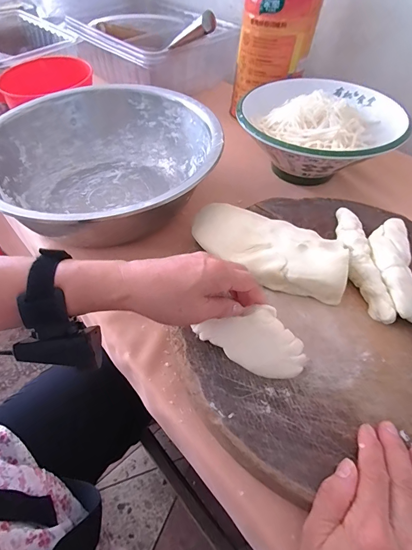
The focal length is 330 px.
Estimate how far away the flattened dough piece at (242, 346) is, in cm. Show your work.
Endpoints: (211, 319), (295, 377)
Physical size ≈ 9.2 cm
Apparent size = √((295 − 211)² + (377 − 319)²) = 102 px
Depth = focal length × physical size ÷ apparent size = 330 × 9.2 ÷ 102 = 29.8 cm
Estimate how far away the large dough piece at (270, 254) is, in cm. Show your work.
Endpoints: (191, 226), (347, 280)
Physical size ≈ 18.7 cm
Apparent size = √((347 − 191)² + (280 − 226)²) = 165 px
Depth = focal length × physical size ÷ apparent size = 330 × 18.7 ÷ 165 = 37.4 cm
